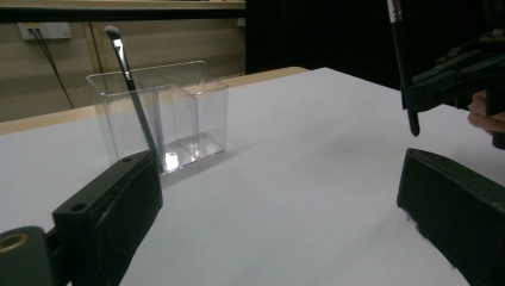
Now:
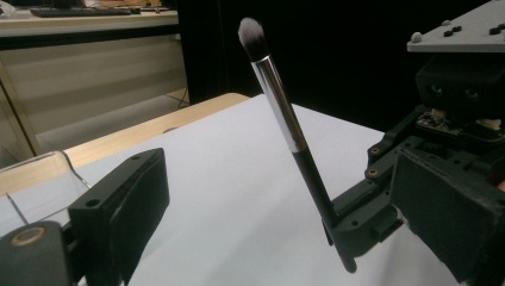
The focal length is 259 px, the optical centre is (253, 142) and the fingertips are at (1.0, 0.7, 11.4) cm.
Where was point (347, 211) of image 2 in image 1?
[419, 81]
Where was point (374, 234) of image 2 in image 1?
[438, 92]
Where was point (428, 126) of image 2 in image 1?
[489, 40]
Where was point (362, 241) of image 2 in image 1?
[428, 98]
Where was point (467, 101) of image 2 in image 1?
out of view
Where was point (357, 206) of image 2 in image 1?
[427, 78]
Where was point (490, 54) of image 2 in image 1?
out of view
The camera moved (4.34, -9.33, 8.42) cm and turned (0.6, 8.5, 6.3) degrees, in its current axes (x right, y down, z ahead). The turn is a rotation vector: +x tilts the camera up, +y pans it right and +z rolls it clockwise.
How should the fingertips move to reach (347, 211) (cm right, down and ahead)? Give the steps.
Match in image 1: (419, 81)
Lens distortion: small
Without the rotation = (419, 81) rotated by (-0.6, -8.5, -6.3) degrees = (362, 74)
Disparity in y = 74 - 211 = -137 px
Pixels from centre = 74 - 142 = -68 px
Depth = (focal length * move down - pixels from centre * move ahead) / disparity = (259 * (-9.33) - (-68) * 8.42) / (-137) = (-2416.47 - (-572.56)) / (-137) = -1843.91 / (-137) = 13.5 cm
Right of the camera = (x - centre x) * depth / focal length = (347 - 253) * 13.5 / 259 = 4.9 cm
Down from the camera = (y - centre y) * depth / focal length = (211 - 142) * 13.5 / 259 = 3.6 cm
Offset = (right, down, depth) - fingertips = (4.9, 3.6, 13.5) - (1.0, 0.7, 11.4) = (3.9, 2.9, 2.1) cm
Is that point where the fingertips would close? no
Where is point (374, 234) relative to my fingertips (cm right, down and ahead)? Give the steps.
Match in image 1: (438, 92)
Lens distortion: small
Without the rotation = (438, 92) rotated by (-0.6, -8.5, -6.3) degrees = (379, 83)
Disparity in y = 83 - 234 = -151 px
Pixels from centre = 83 - 142 = -59 px
Depth = (focal length * move down - pixels from centre * move ahead) / disparity = (259 * (-9.33) - (-59) * 8.42) / (-151) = (-2416.47 - (-496.78)) / (-151) = -1919.69 / (-151) = 12.7 cm
Right of the camera = (x - centre x) * depth / focal length = (374 - 253) * 12.7 / 259 = 5.9 cm
Down from the camera = (y - centre y) * depth / focal length = (234 - 142) * 12.7 / 259 = 4.5 cm
Offset = (right, down, depth) - fingertips = (5.9, 4.5, 12.7) - (1.0, 0.7, 11.4) = (4.9, 3.8, 1.3) cm
Is that point where the fingertips would close? no
